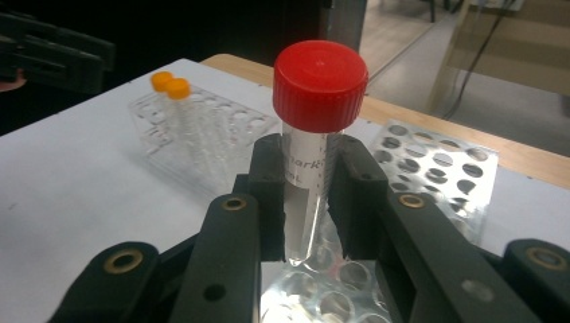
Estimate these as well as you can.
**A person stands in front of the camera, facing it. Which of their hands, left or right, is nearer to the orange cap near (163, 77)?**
right

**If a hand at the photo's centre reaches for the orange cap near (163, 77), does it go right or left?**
left

